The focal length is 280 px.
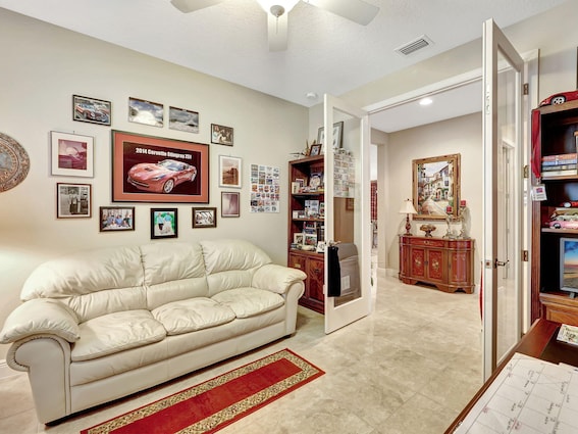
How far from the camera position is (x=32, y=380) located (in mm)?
1709

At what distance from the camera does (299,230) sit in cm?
408

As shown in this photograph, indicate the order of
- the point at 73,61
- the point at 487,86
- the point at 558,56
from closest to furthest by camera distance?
the point at 487,86
the point at 558,56
the point at 73,61

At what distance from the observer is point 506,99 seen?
1.98 m

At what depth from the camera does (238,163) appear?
141 inches

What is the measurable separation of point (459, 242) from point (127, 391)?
4413 mm

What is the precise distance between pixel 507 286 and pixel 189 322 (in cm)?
242

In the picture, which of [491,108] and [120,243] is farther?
[120,243]

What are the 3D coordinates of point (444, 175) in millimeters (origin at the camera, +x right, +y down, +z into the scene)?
(2720, -728, 4726)

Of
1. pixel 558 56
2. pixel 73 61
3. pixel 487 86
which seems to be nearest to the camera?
pixel 487 86

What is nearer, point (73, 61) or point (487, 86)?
point (487, 86)

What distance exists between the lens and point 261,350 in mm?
2601

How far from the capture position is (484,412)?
0.72m

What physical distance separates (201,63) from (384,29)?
1.92 m

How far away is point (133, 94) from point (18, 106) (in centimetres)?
87

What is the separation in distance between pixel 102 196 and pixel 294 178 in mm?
2282

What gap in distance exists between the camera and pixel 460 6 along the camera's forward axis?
2.12 meters

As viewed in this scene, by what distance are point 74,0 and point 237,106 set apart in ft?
5.53

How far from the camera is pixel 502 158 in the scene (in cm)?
193

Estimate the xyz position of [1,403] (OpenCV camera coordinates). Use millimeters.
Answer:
(-1940, 1263, 1985)

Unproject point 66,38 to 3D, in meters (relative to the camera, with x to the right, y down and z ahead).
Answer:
(-1.94, -1.57, 2.55)

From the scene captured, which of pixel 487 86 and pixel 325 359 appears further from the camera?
pixel 325 359

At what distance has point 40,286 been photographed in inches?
86.0
